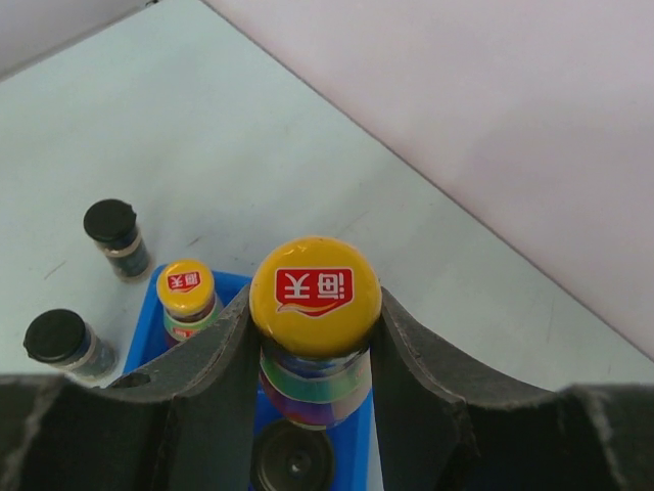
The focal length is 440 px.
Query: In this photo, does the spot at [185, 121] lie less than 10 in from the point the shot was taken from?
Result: no
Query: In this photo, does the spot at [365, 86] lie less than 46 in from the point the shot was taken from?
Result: yes
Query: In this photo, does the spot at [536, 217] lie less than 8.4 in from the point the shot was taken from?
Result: no
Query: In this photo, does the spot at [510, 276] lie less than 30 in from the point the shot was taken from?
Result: yes
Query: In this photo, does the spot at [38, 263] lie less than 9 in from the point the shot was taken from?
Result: no
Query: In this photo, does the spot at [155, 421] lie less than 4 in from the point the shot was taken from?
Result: yes
